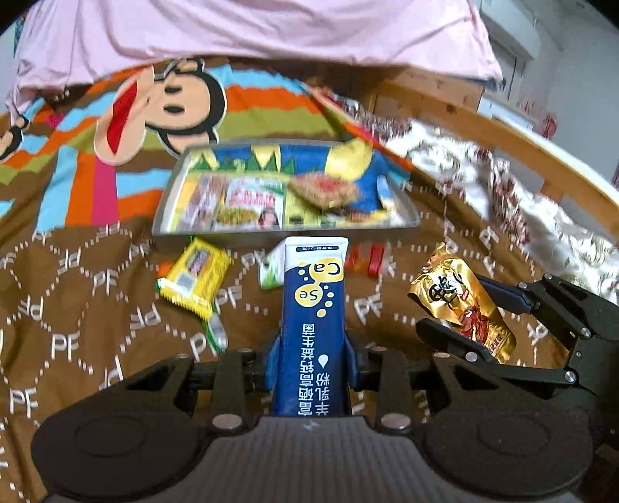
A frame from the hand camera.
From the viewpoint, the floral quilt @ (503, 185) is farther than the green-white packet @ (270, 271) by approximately 3.2 inches.
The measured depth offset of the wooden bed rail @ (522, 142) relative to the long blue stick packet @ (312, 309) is 10.9 inches.
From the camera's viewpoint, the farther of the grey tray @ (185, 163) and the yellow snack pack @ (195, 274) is the grey tray.
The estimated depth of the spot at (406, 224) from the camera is 14.2 inches.
